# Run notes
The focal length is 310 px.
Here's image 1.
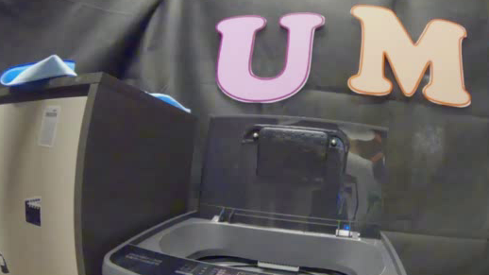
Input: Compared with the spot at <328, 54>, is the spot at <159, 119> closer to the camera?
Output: Yes
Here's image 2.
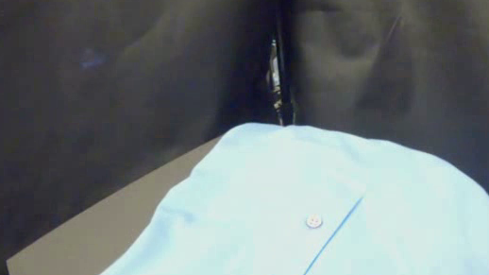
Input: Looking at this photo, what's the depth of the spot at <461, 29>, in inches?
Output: About 11.9 inches.
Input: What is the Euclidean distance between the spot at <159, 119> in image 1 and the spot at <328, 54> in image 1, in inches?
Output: My estimate is 19.6 inches.
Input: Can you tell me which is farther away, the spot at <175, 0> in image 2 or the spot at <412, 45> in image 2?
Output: It would be the spot at <412, 45> in image 2.
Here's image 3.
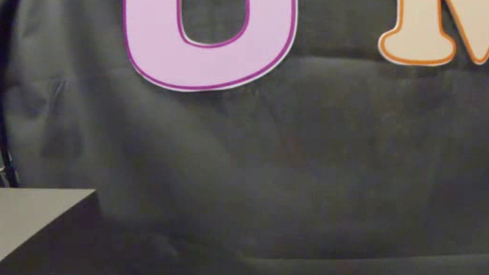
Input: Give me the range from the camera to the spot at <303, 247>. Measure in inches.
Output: Around 18.8 inches.
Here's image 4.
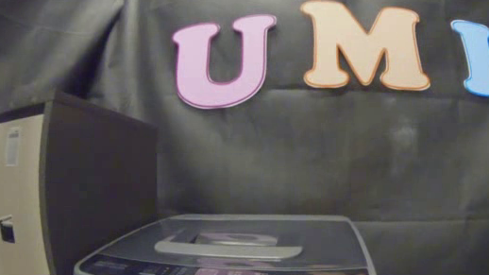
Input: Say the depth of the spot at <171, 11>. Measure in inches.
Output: Roughly 36.0 inches.
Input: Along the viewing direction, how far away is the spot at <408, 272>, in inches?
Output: Its depth is about 24.7 inches.
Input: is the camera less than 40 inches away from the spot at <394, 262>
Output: Yes
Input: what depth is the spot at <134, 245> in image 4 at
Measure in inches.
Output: The depth is 15.2 inches.
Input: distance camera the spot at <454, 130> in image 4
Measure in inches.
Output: Estimated at 26.5 inches.
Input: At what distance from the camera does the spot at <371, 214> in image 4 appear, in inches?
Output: The camera is 26.5 inches from the spot at <371, 214> in image 4.
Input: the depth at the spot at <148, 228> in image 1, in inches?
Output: I'd estimate 17.3 inches.
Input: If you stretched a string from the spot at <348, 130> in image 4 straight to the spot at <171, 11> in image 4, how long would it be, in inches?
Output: It's about 27.6 inches.
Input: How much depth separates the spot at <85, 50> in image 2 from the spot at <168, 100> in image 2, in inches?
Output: It's 2.7 inches farther away.
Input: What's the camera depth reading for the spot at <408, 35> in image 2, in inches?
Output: About 13.9 inches from the camera.
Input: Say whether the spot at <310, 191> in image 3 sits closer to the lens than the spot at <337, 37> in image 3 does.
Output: No
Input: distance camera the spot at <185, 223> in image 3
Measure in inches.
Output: 20.8 inches, roughly.
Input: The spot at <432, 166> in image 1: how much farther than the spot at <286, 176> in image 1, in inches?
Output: The spot at <432, 166> in image 1 is 3.9 inches farther back.
